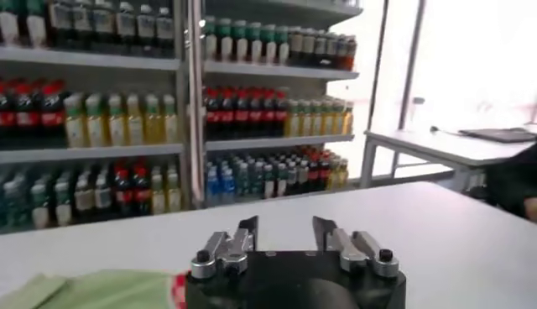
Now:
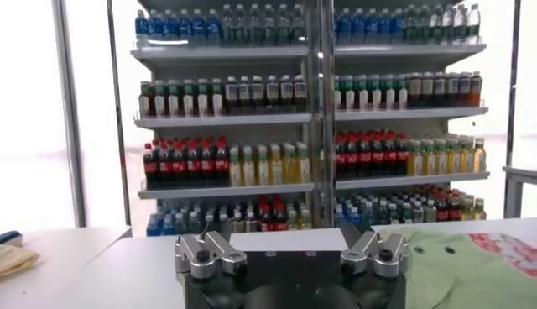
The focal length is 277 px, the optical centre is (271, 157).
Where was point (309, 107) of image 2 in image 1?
[176, 52]
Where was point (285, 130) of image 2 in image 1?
[152, 79]
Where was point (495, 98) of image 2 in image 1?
[365, 64]
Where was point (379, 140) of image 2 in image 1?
[258, 98]
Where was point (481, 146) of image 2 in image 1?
[350, 110]
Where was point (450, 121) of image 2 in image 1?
[328, 83]
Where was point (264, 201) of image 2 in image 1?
[122, 166]
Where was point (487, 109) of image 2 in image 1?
[358, 74]
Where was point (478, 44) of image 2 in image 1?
[356, 8]
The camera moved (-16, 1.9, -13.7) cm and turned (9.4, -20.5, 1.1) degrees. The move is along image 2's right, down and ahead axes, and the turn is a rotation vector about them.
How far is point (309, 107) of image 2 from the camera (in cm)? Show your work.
Match in image 1: (176, 52)
Lens distortion: small
Without the rotation = (176, 52) rotated by (-9.4, 20.5, -1.1) degrees = (279, 107)
Parallax in x = 279 - 309 = -30 px
Pixels from centre = 279 - 271 = 8 px
Depth = (focal length · move right - pixels from centre · move ahead) / parallax = (277 · (-16) - 8 · (-13.7)) / (-30) = (-4432 - (-109.6)) / (-30) = -4322.4 / (-30) = 144.1 cm
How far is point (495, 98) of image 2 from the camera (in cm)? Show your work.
Match in image 1: (365, 64)
Lens distortion: small
Without the rotation = (365, 64) rotated by (-9.4, 20.5, -1.1) degrees = (487, 96)
Parallax in x = 487 - 495 = -8 px, too small to triangulate
Depth by eye ≈ 202.7 cm
